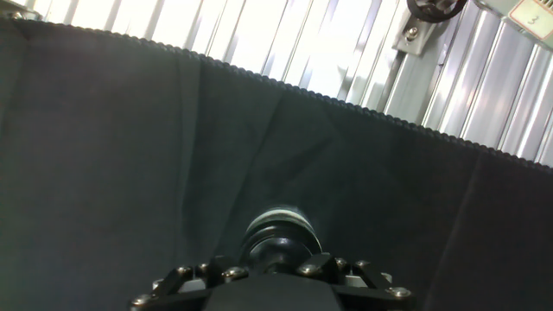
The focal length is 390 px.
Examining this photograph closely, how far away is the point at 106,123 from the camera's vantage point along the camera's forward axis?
14.88 inches

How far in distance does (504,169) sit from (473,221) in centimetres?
5.7

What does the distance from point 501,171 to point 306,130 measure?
0.619 ft

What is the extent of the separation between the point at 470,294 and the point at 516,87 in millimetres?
201

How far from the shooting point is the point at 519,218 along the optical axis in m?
0.373

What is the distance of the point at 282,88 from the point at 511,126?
0.219m

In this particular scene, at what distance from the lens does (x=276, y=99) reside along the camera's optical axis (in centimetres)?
37.5

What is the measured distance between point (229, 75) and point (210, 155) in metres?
0.080

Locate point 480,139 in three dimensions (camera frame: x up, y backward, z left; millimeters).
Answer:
(12, -370, -190)

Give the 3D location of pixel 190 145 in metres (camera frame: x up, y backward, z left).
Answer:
(0.006, -0.378, 0.085)

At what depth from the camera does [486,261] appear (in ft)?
1.233

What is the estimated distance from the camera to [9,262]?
380 mm

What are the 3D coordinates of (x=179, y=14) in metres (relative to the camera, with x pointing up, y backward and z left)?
(0.133, -0.378, 0.096)

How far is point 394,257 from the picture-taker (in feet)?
1.237

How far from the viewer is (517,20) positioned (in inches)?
7.86

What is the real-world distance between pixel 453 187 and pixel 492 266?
0.280ft

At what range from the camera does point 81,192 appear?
1.244 ft

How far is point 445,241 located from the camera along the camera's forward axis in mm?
376
